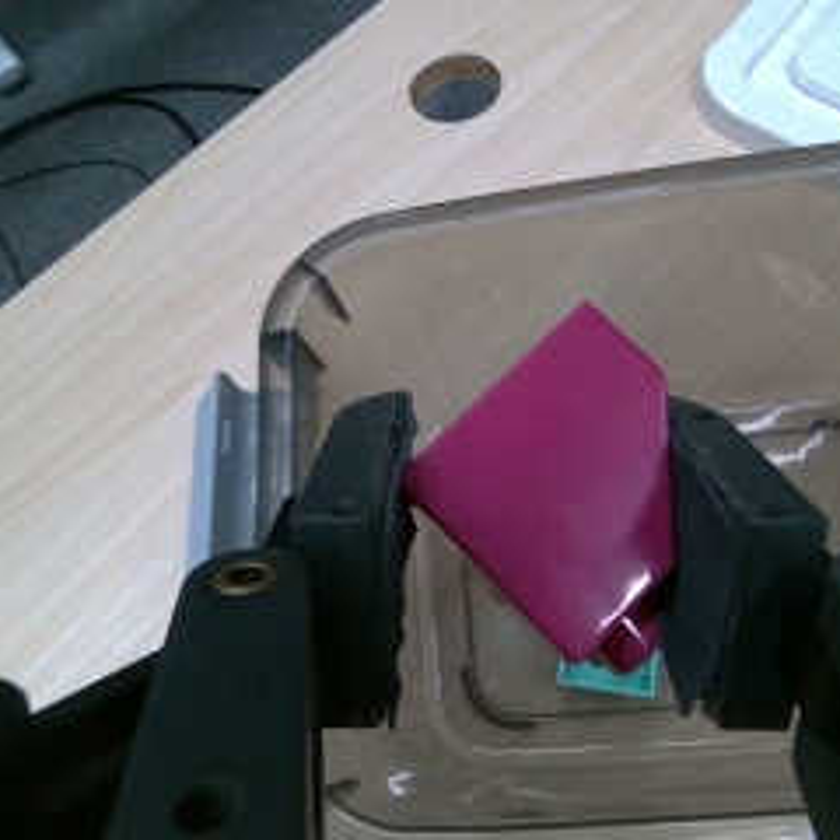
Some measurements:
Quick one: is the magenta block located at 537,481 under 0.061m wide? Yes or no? yes
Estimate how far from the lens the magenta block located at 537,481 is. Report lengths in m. 0.096m
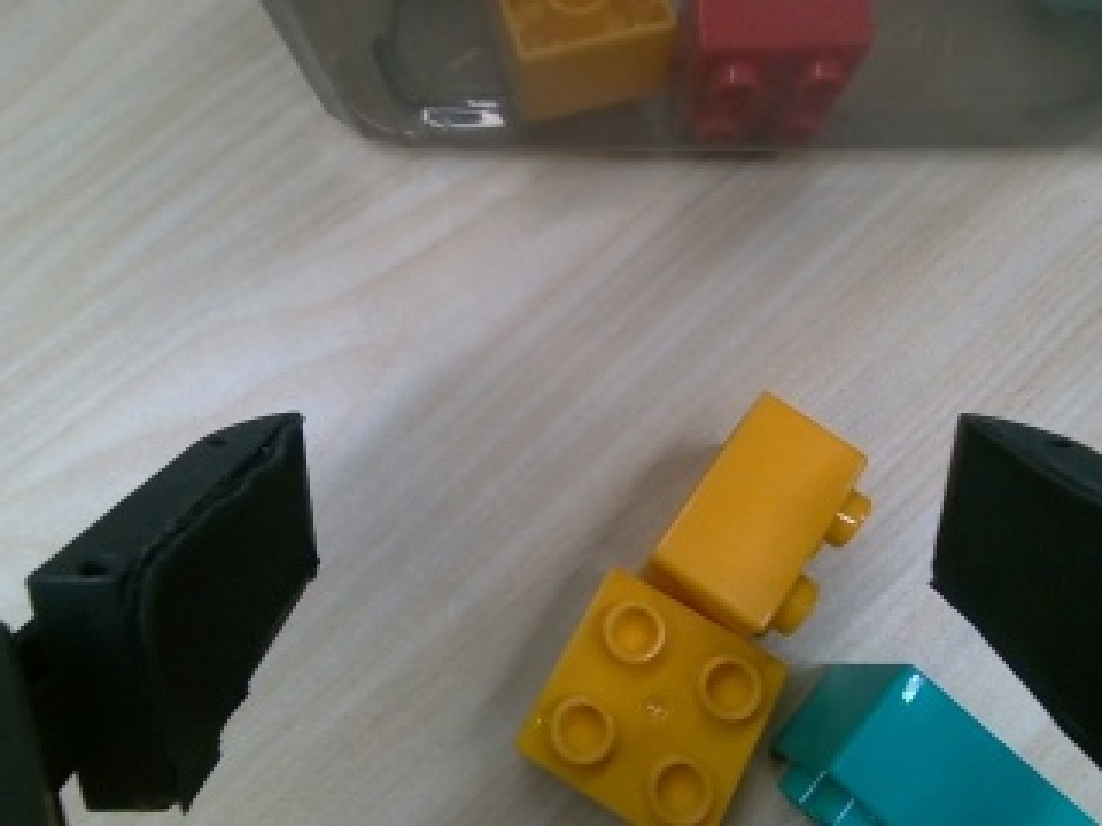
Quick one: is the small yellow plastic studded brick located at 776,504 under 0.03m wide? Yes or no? yes
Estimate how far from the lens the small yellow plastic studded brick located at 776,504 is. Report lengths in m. 0.111m
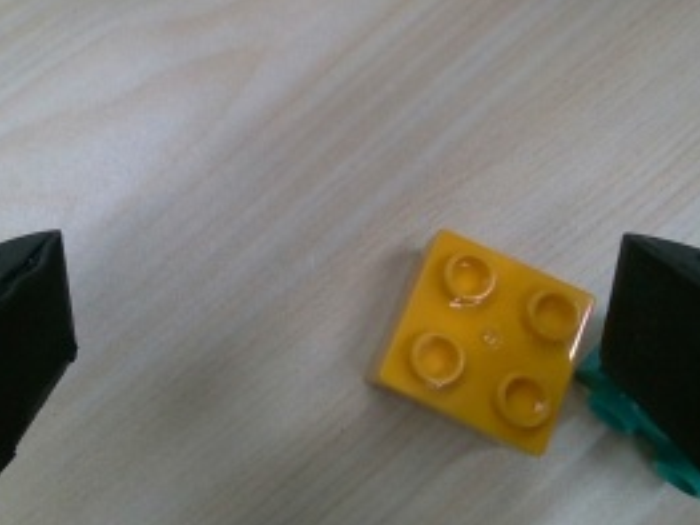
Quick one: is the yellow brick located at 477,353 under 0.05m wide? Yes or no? yes
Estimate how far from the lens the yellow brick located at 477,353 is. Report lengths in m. 0.104m
